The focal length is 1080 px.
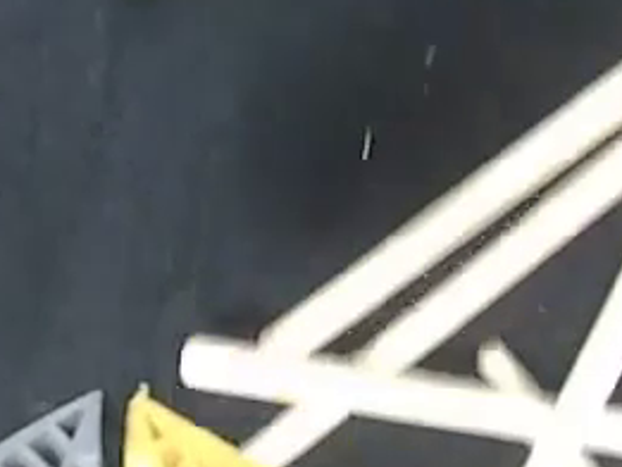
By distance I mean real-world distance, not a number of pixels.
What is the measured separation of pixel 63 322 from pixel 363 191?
0.047m

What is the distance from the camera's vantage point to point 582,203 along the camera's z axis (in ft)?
0.503

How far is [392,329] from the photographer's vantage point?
159 mm

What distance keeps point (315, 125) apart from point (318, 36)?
0.012m

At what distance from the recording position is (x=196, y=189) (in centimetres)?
14.7

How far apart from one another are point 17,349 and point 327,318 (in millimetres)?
46

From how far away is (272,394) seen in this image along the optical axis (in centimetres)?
16.2

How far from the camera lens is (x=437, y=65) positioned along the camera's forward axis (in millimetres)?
144

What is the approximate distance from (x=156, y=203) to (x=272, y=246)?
1.8cm

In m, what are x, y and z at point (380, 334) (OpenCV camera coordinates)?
(0.010, 0.015, 0.159)

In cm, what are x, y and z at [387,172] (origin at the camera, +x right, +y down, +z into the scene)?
(1.0, -0.8, 14.9)

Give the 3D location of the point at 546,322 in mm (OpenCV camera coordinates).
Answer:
(33, 13, 161)

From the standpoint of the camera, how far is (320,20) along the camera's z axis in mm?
140

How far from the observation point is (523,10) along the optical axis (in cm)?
14.2

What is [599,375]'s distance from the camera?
0.543 ft

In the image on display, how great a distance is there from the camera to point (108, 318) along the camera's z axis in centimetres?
15.4

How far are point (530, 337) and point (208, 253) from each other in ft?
0.159
